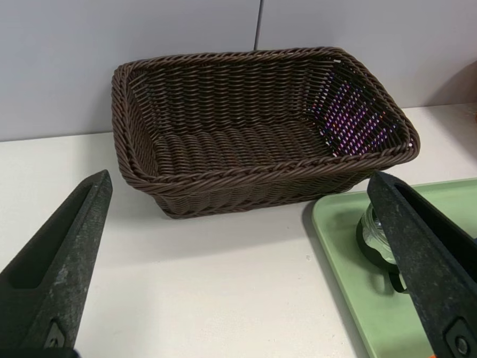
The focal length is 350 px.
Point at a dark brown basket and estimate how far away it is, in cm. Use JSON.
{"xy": [258, 129], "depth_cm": 47.4}
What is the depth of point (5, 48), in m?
0.371
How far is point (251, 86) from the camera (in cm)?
44.2
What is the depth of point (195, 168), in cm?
43.0
